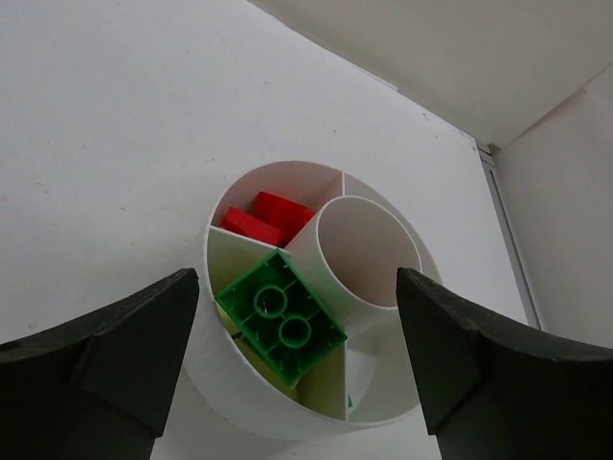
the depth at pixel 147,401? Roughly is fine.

Estimated at 0.11 meters.

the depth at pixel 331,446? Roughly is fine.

Estimated at 0.24 meters.

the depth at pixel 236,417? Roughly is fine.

Estimated at 0.18 meters.

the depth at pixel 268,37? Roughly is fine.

Estimated at 0.47 meters.

